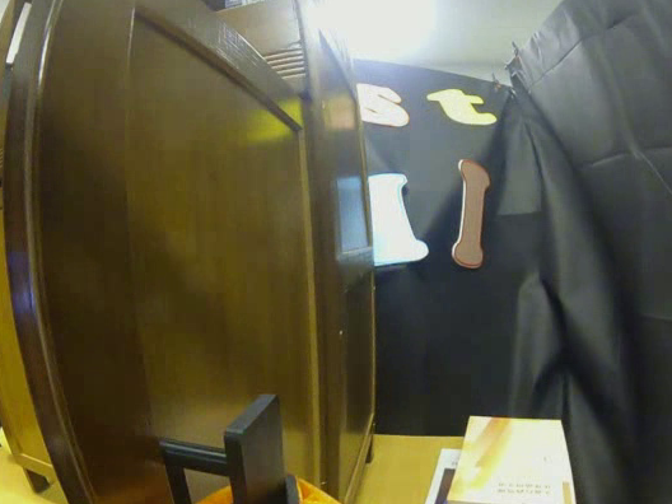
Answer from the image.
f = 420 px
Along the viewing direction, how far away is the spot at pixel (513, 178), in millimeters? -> 1141mm
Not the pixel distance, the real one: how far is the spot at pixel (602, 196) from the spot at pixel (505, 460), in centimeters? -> 72.8cm
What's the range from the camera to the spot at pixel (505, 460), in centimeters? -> 46.9cm
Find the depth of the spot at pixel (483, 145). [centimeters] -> 115.9cm
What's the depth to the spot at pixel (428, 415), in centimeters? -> 99.7cm
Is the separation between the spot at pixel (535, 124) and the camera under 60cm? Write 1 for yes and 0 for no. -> 0
